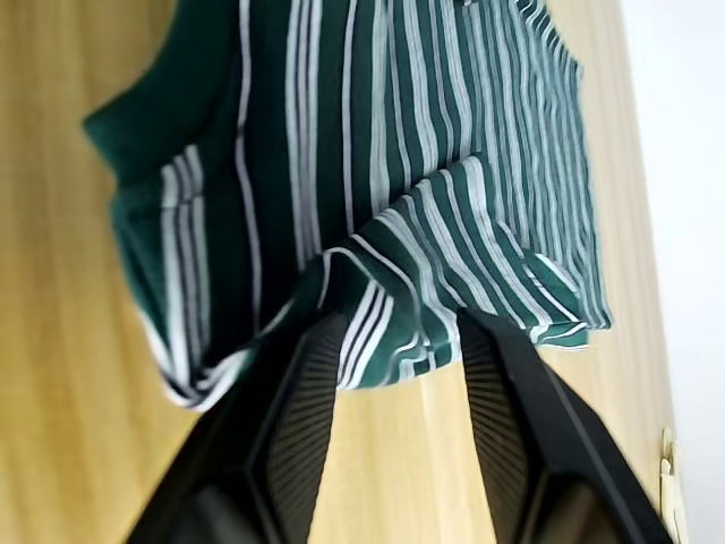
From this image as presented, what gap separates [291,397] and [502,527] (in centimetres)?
4.8

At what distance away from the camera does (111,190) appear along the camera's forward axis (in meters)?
0.086

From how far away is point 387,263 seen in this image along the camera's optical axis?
134mm

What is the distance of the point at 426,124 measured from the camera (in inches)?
6.73

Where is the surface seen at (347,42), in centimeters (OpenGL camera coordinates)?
(-0.7, 9.7, -13.4)

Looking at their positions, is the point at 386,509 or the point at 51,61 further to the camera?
the point at 386,509

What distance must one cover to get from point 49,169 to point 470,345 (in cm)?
10.8

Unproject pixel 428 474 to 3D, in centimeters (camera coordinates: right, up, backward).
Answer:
(3.2, -9.2, -17.4)

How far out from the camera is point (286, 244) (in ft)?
0.378

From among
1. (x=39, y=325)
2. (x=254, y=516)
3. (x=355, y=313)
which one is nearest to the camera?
(x=254, y=516)

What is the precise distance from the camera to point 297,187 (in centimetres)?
12.0

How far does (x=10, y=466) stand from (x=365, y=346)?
9.6cm

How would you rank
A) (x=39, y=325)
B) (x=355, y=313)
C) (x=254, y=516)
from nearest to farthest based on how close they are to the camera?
1. (x=254, y=516)
2. (x=39, y=325)
3. (x=355, y=313)

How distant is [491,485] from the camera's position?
0.071m

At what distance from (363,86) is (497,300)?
132 millimetres

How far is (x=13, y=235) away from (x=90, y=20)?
0.058 m

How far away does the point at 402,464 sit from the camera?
0.161m

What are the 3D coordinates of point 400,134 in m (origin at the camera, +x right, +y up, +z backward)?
(0.016, 0.072, -0.157)

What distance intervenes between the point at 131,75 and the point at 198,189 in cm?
3.3

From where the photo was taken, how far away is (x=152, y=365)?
0.090 meters

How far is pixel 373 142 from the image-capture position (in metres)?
0.144

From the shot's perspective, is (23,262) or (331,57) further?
(331,57)

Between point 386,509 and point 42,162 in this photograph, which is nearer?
point 42,162
